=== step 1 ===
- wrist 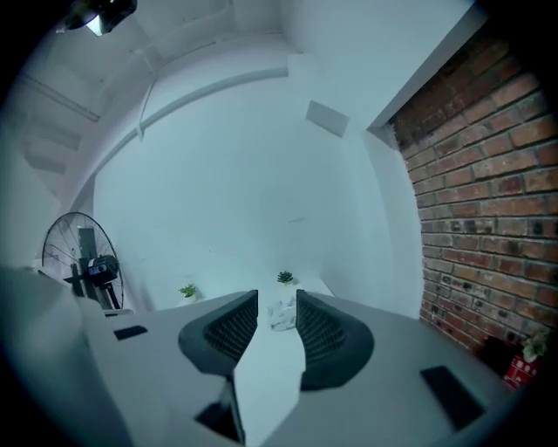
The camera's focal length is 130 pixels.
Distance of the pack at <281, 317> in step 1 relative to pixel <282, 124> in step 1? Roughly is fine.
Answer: The distance is about 87 cm.
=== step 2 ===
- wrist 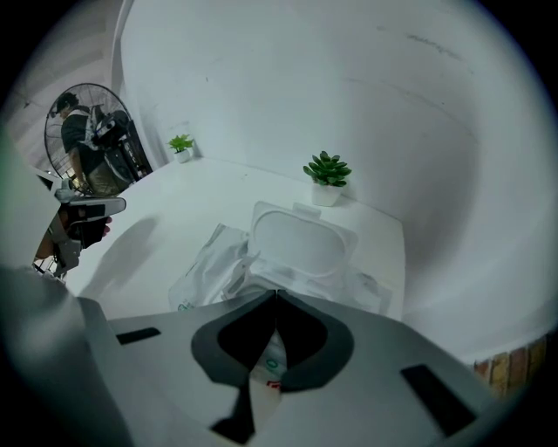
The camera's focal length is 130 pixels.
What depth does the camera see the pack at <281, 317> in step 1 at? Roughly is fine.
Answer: It's roughly 33 cm from the lens.
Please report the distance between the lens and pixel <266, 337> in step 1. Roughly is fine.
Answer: Estimated at 30 cm.
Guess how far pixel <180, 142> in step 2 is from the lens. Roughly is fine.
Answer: Depth: 35 cm.
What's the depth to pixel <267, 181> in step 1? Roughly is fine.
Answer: Depth: 62 cm.
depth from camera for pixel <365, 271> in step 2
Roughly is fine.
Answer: Looks like 14 cm.
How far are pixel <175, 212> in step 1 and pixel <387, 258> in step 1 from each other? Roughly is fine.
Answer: My estimate is 110 cm.
